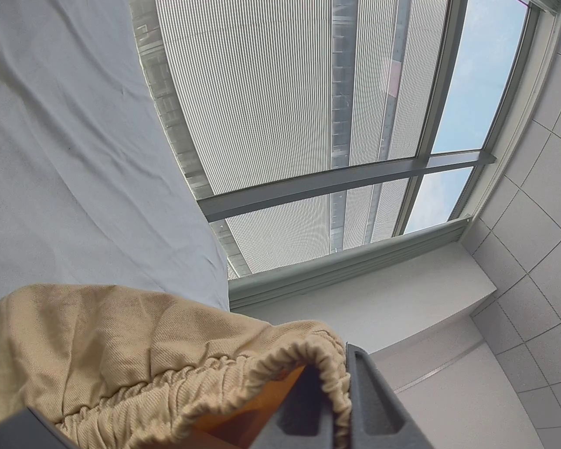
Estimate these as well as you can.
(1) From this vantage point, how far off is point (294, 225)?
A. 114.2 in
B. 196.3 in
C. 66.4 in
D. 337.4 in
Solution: C
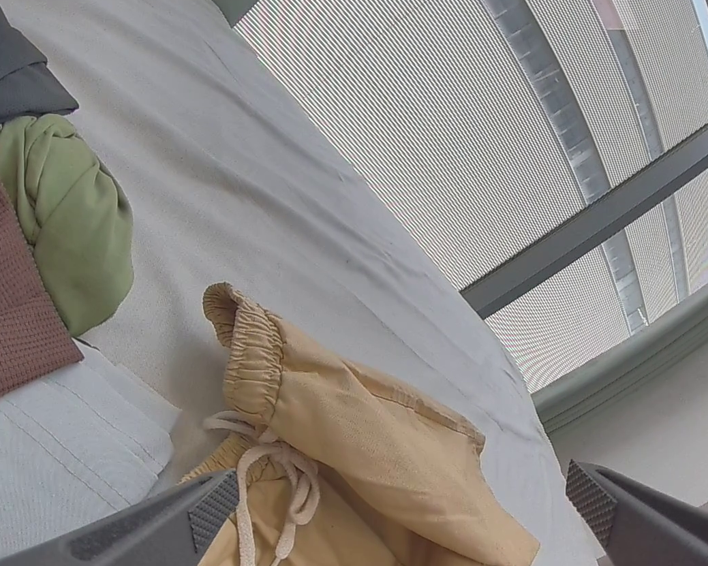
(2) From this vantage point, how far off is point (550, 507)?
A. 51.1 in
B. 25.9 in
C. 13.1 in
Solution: B
